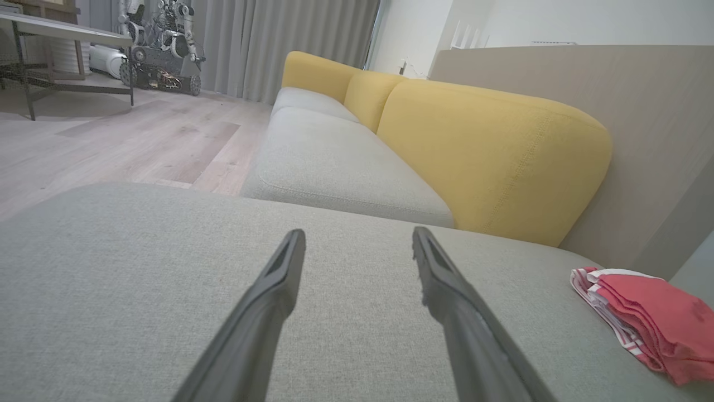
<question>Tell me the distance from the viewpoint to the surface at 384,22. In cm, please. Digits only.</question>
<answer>290.3</answer>
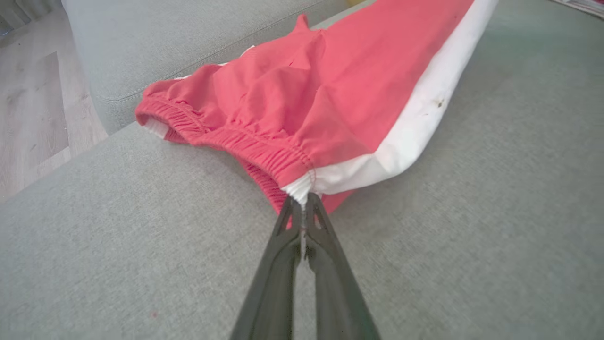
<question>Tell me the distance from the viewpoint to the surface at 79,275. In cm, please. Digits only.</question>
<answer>15.2</answer>
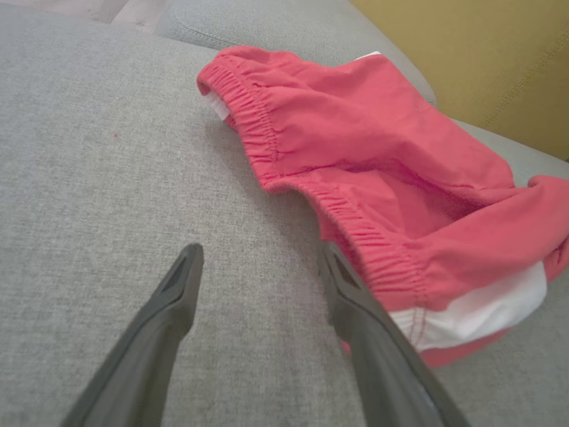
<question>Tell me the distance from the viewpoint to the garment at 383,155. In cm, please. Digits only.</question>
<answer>16.2</answer>
